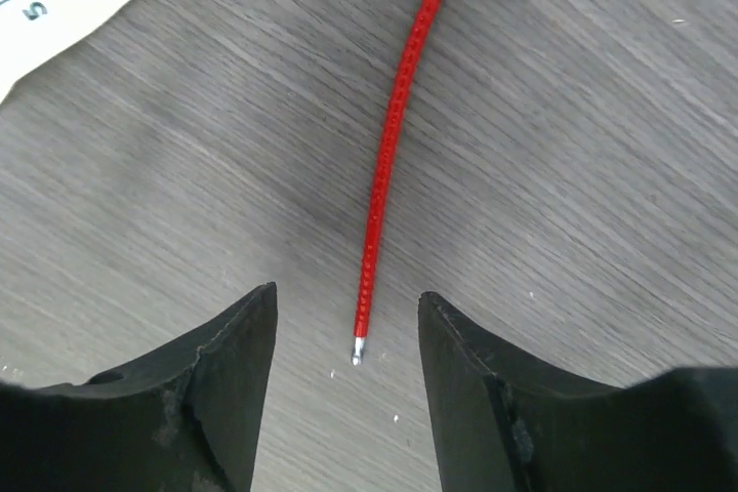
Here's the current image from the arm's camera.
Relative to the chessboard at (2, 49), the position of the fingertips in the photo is lower.
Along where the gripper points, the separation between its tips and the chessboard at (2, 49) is 64 mm.
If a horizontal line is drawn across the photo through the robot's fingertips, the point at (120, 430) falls below it.
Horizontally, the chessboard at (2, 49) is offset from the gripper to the left.
